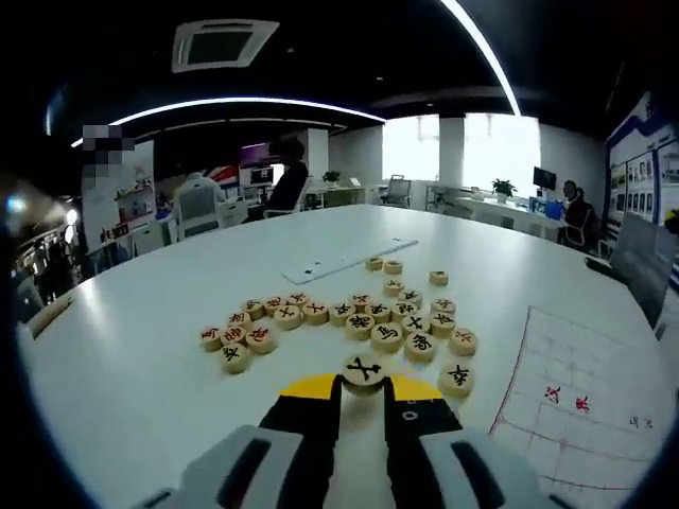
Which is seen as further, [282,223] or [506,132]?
[506,132]

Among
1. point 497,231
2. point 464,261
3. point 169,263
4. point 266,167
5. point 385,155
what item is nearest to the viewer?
point 464,261

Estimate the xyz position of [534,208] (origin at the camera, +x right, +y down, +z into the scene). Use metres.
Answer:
(1.822, -0.671, 1.660)

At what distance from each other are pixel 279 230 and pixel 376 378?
59.5 cm

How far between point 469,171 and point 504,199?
201.0 centimetres

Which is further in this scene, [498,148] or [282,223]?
[498,148]

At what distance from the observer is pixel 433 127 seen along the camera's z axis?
4.238 meters

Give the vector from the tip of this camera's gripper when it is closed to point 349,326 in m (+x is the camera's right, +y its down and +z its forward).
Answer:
(-0.002, -0.004, 0.074)

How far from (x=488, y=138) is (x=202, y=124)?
638.6cm

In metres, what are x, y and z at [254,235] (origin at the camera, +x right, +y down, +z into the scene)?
(-0.282, -0.108, 0.577)

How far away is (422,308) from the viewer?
242 mm

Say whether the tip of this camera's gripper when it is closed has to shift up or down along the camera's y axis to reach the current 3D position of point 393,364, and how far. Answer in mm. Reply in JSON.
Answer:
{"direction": "down", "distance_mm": 21}

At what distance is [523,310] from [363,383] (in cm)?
23.7

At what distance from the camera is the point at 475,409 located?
0.116 m

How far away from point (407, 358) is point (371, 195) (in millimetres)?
4462

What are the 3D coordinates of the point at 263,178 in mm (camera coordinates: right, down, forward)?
(-1297, -1363, 2794)

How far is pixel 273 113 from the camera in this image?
4196mm

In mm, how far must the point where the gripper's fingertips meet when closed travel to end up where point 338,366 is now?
49

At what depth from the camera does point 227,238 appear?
584 millimetres

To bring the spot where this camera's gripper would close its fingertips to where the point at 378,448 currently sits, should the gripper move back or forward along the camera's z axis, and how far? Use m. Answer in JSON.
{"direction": "back", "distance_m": 0.023}

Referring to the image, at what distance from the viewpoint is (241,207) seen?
2633 millimetres

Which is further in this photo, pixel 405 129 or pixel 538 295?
pixel 405 129

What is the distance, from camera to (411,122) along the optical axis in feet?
14.991

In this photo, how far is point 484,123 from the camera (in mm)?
3391

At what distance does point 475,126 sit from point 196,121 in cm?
614.8

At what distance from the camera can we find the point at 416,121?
4.463 meters

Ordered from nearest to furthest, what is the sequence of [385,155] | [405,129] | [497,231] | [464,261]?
[464,261]
[497,231]
[405,129]
[385,155]
